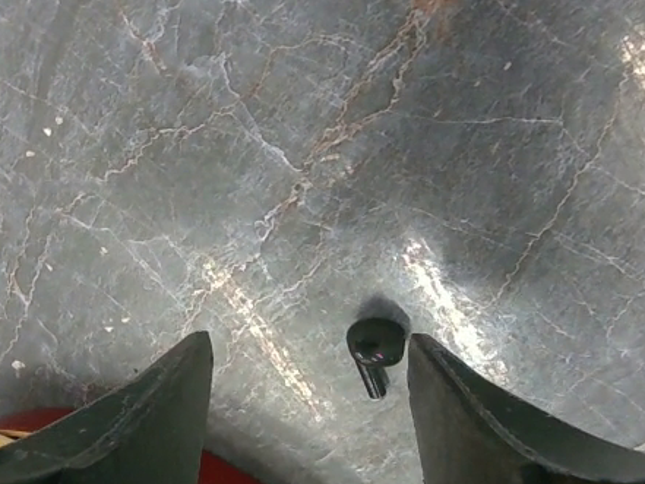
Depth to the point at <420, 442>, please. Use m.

About 0.130 m.

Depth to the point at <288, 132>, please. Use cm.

Around 16.6 cm.

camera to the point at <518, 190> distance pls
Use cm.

Roughly 15.0 cm.

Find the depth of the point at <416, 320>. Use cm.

17.5 cm from the camera.

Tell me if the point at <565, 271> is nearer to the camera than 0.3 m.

yes

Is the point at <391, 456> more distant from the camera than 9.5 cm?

yes

